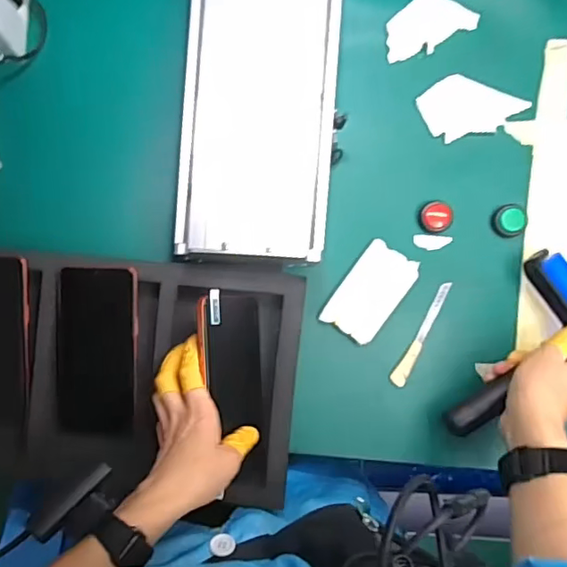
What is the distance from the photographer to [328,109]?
1.683 feet

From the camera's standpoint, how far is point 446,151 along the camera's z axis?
0.590 metres

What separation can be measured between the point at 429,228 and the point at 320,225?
0.435ft

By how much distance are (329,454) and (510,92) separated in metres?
0.396

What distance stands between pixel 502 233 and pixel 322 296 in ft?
0.592

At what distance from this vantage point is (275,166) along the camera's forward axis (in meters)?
0.496

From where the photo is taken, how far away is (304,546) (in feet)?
1.260

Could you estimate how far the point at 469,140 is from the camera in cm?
59.2

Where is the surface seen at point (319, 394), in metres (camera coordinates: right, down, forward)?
(0.031, 0.116, 0.566)

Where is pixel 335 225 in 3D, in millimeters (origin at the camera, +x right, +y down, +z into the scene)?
(45, -55, 577)

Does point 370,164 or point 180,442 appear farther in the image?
point 370,164

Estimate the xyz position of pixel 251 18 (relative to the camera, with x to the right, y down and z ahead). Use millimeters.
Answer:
(-35, -230, 510)

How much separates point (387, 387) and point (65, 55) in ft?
1.580

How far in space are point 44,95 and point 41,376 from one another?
30.4cm

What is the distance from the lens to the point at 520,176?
23.32 inches

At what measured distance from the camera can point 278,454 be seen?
1.640ft

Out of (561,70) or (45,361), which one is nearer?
(45,361)

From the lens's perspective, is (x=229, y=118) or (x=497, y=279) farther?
(x=497, y=279)

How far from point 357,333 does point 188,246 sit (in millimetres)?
194

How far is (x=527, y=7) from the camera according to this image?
1.974 ft

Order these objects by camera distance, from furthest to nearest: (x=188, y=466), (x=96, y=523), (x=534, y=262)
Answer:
1. (x=534, y=262)
2. (x=188, y=466)
3. (x=96, y=523)

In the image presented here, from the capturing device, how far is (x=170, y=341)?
505 mm

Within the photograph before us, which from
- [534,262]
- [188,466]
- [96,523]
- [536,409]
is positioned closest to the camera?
[96,523]
